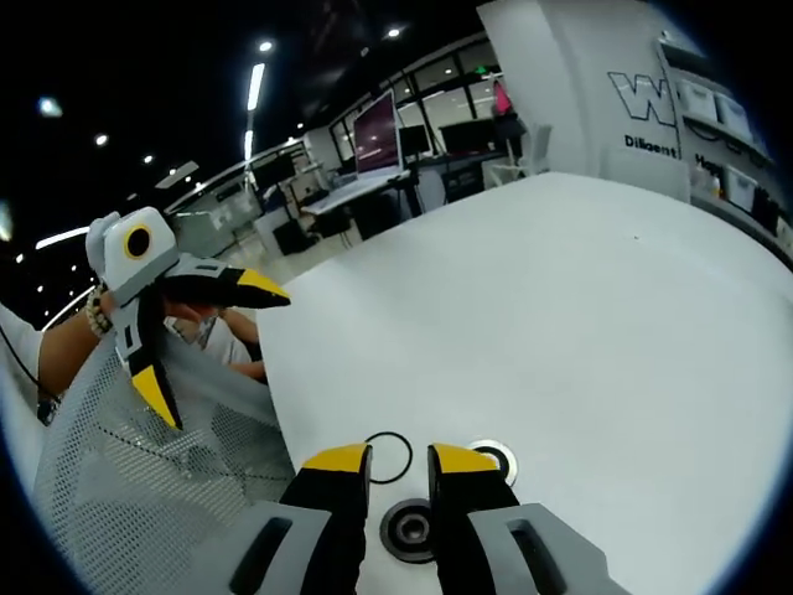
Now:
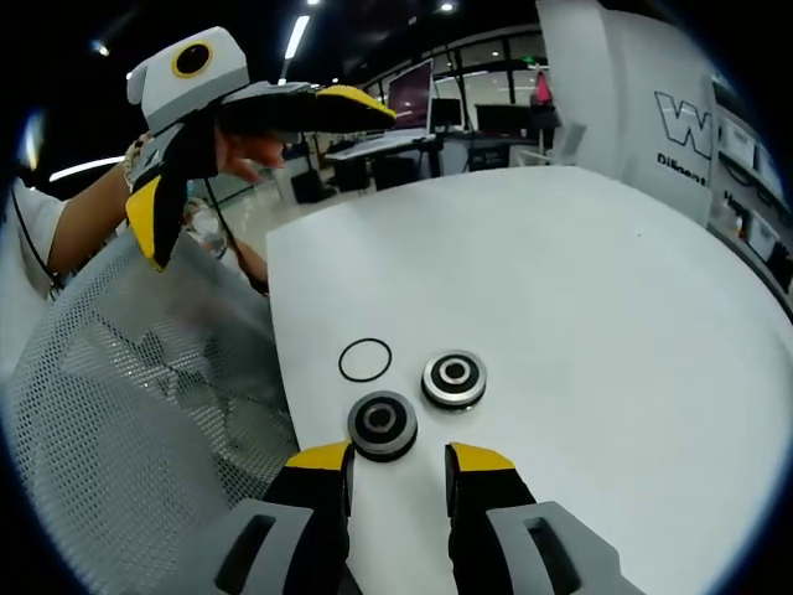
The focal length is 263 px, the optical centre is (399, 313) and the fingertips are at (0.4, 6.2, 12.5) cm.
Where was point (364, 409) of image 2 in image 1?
[396, 520]
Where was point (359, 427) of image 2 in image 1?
[393, 537]
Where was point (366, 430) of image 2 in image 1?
[399, 542]
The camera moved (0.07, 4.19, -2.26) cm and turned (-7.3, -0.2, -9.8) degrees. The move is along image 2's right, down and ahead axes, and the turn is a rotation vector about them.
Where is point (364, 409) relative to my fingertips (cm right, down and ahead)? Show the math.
Match in image 1: (396, 520)
Lens distortion: too large to triangulate
Estimated depth: about 15.5 cm
Right of the camera: about -2.2 cm
Down from the camera: about 6.0 cm
From the fingertips = (right, down, depth) - fingertips = (-2.2, 6.0, 15.5) - (0.4, 6.2, 12.5) = (-2.6, -0.2, 3.0) cm
Would the fingertips close on that exact spot? no
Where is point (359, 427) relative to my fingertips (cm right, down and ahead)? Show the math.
Match in image 1: (393, 537)
Lens distortion: too large to triangulate
Estimated depth: about 14.7 cm
Right of the camera: about -2.4 cm
Down from the camera: about 6.8 cm
From the fingertips = (right, down, depth) - fingertips = (-2.4, 6.8, 14.7) - (0.4, 6.2, 12.5) = (-2.8, 0.6, 2.2) cm
Would the fingertips close on that exact spot? no
